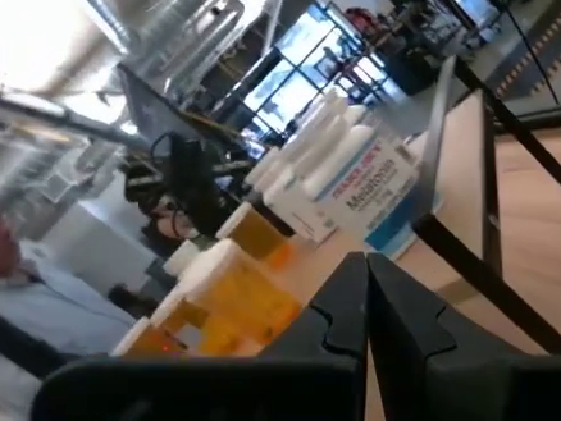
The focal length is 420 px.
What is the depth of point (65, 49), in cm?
343.4
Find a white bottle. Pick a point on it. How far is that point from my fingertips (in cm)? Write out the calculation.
Where the fingertips would meet: pixel (370, 266), depth ≈ 10.9 cm
White bottle: pixel (360, 183), depth ≈ 21.2 cm
Forward = object depth - fingertip depth = 21.2 - 10.9 = 10.3 cm
Right of the fingertips ≈ 0.5 cm
Down from the fingertips ≈ -2.5 cm
Distance = √(forward² + right² + down²) = √(10.3² + 0.5² + (-2.5)²) = 10.6 cm
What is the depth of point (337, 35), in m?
3.685
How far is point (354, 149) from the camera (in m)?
0.211
